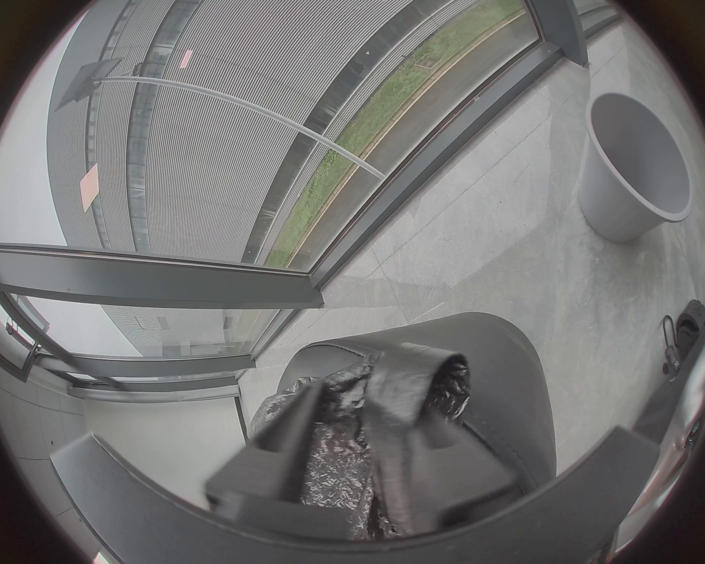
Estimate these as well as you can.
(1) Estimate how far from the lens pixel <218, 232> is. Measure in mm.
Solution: It's roughly 497 mm from the lens.
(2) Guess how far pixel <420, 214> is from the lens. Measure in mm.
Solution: Close to 539 mm.
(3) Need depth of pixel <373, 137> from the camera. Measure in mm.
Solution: Somewhere near 433 mm.
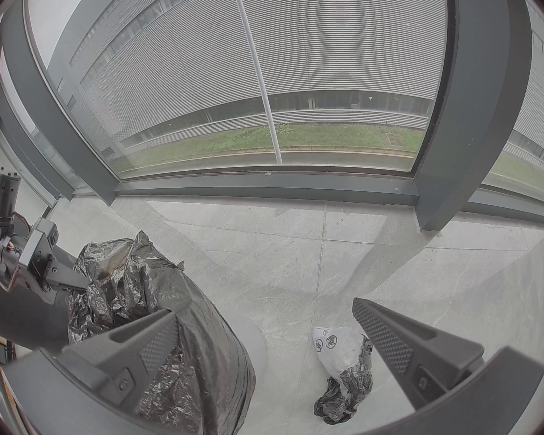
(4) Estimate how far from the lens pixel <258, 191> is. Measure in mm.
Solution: It's roughly 489 mm from the lens.
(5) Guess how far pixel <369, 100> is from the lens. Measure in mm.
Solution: Close to 289 mm.
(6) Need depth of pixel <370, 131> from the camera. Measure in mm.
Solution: Somewhere near 347 mm.
